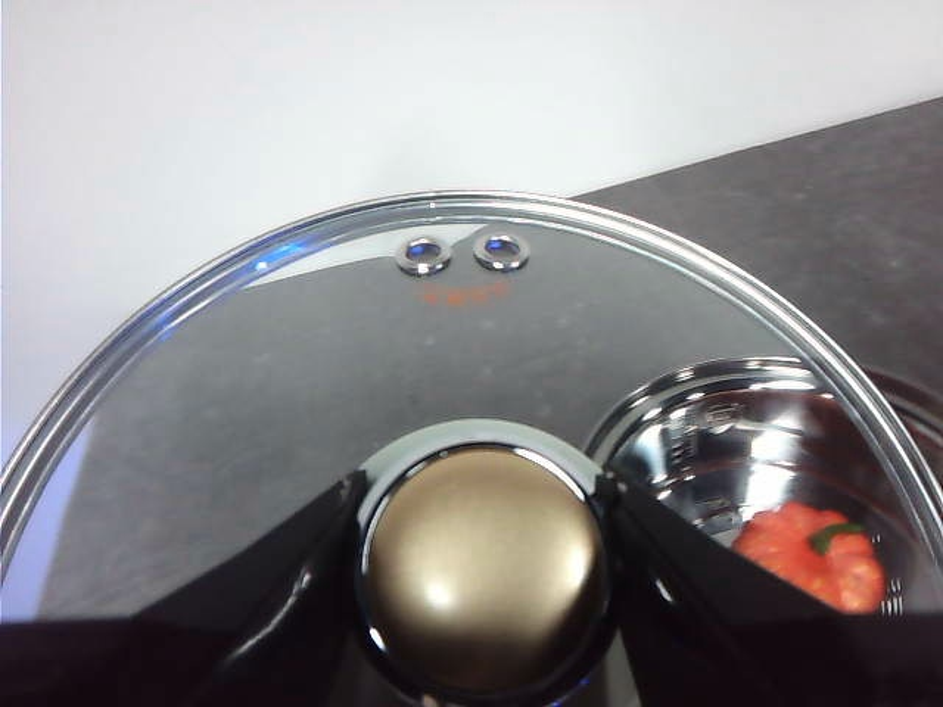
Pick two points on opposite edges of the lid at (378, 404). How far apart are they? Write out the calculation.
Actual span: about 20.9 cm
Endpoints: (46, 408), (883, 399)
Span in pixels = sqrt((883 - 46)^2 + (408 - 399)^2) = 837 px
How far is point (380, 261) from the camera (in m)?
0.861
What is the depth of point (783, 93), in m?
0.845
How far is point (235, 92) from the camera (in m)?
0.702
